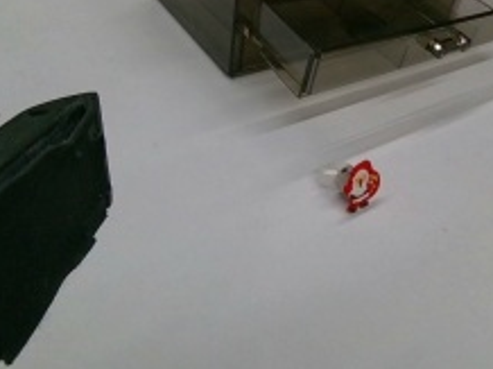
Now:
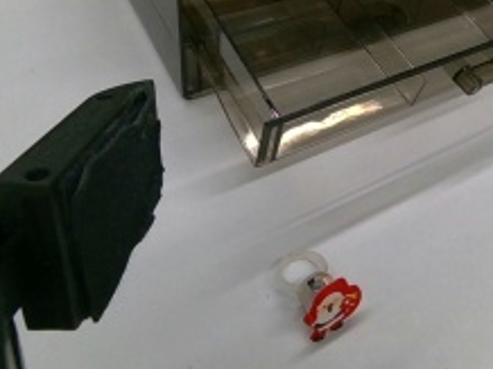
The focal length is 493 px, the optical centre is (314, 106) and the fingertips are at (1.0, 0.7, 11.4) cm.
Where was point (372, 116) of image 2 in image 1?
[372, 74]
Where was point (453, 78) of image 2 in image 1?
[425, 48]
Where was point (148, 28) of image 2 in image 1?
[193, 34]
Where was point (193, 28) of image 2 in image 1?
[246, 11]
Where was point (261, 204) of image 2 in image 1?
[297, 138]
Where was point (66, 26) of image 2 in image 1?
[129, 34]
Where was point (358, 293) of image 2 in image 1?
[378, 178]
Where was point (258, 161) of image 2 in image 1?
[302, 92]
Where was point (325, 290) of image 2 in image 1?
[356, 167]
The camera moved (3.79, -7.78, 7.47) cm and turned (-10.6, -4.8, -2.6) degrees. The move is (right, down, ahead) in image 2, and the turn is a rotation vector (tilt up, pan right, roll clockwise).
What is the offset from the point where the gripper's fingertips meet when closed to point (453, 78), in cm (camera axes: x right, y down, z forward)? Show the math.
Match in image 1: (425, 48)
Lens distortion: small
Without the rotation = (425, 48) rotated by (10.6, 4.8, 2.6) degrees = (480, -44)
Disparity in y = -44 - 78 = -122 px
Pixels from centre = -44 - 106 = -150 px
Depth = (focal length * move down - pixels from centre * move ahead) / disparity = (493 * (-7.78) - (-150) * 7.47) / (-122) = (-3835.54 - (-1120.5)) / (-122) = -2715.04 / (-122) = 22.3 cm
Right of the camera = (x - centre x) * depth / focal length = (453 - 314) * 22.3 / 493 = 6.3 cm
Down from the camera = (y - centre y) * depth / focal length = (78 - 106) * 22.3 / 493 = -1.3 cm
Offset = (right, down, depth) - fingertips = (6.3, -1.3, 22.3) - (1.0, 0.7, 11.4) = (5.3, -2.0, 10.9) cm
Between the fingers? no
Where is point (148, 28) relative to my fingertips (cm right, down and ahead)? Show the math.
Match in image 1: (193, 34)
Lens distortion: small
Without the rotation = (193, 34) rotated by (10.6, 4.8, 2.6) degrees = (237, -66)
Disparity in y = -66 - 28 = -94 px
Pixels from centre = -66 - 106 = -172 px
Depth = (focal length * move down - pixels from centre * move ahead) / disparity = (493 * (-7.78) - (-172) * 7.47) / (-94) = (-3835.54 - (-1284.84)) / (-94) = -2550.7 / (-94) = 27.1 cm
Right of the camera = (x - centre x) * depth / focal length = (148 - 314) * 27.1 / 493 = -9.1 cm
Down from the camera = (y - centre y) * depth / focal length = (28 - 106) * 27.1 / 493 = -4.3 cm
Offset = (right, down, depth) - fingertips = (-9.1, -4.3, 27.1) - (1.0, 0.7, 11.4) = (-10.1, -5.0, 15.7) cm
Between the fingers? no
